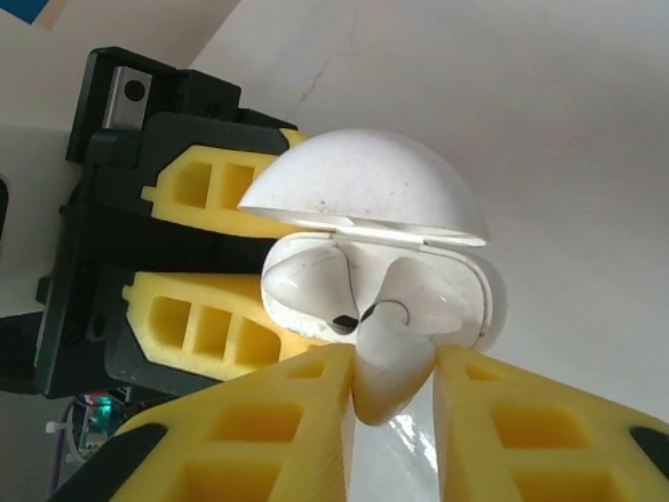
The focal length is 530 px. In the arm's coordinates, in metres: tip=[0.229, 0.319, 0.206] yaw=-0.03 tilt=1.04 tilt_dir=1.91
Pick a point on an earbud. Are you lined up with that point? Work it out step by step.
Earbud: pixel (309, 282)
Going straight down, the gripper lands at: (396, 369)
Gap right in the picture ≈ -0.009 m
Gap up in the picture ≈ 0.014 m
Picture right, in the arm's axes = (cos(yaw), sin(yaw)) = (cos(-0.03), sin(-0.03)) = (1.000, -0.030)
Picture up, in the arm's axes = (-sin(yaw), cos(yaw)) = (0.030, 1.000)
Move = gap right × picture right + gap up × picture up = -0.009 × (1.000, -0.030) + 0.014 × (0.030, 1.000) = (-0.009, 0.014) m
New position = tip + move = (0.229, 0.319) + (-0.009, 0.014) = (0.220, 0.333) m
Length of the move = √((-0.009)² + 0.014²) = 0.017 m
Lined up (within 0.02 m)? 0.017 < 0.02, so yes
